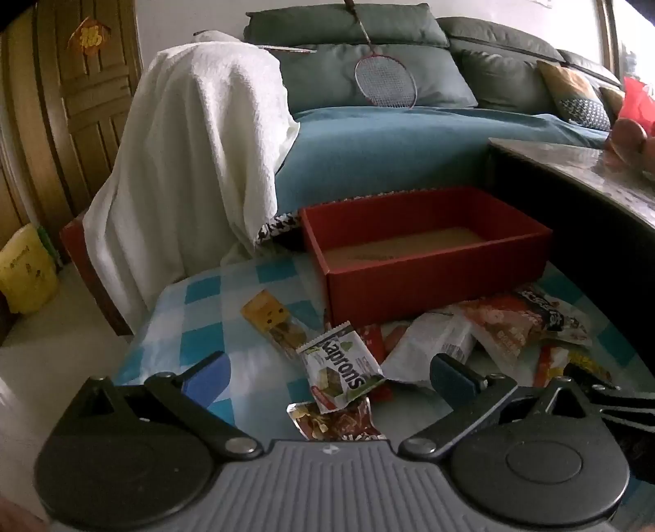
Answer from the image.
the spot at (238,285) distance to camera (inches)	16
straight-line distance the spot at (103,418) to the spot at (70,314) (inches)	48
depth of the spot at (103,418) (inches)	2
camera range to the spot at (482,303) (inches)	11
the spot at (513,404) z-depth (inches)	3
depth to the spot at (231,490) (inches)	2
